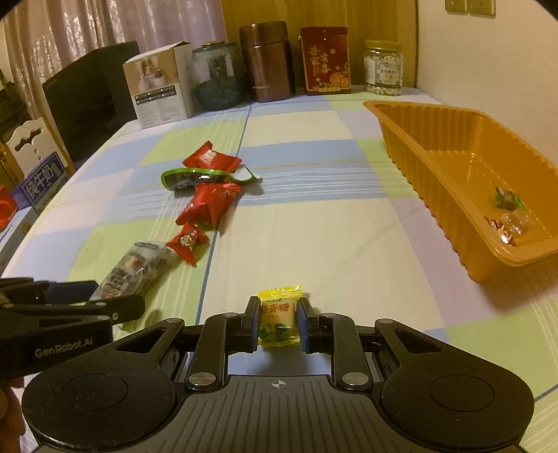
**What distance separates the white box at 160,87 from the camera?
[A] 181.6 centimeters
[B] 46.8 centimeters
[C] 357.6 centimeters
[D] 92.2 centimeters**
[B]

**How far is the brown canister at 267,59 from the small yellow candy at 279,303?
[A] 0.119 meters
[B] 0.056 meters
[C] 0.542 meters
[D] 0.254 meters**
[C]

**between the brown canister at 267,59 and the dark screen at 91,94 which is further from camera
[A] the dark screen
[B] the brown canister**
[A]

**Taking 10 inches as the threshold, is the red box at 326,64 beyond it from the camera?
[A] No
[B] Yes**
[B]

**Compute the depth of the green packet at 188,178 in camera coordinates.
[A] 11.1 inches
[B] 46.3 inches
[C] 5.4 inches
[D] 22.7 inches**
[A]

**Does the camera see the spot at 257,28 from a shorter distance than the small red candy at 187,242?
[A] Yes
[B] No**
[B]

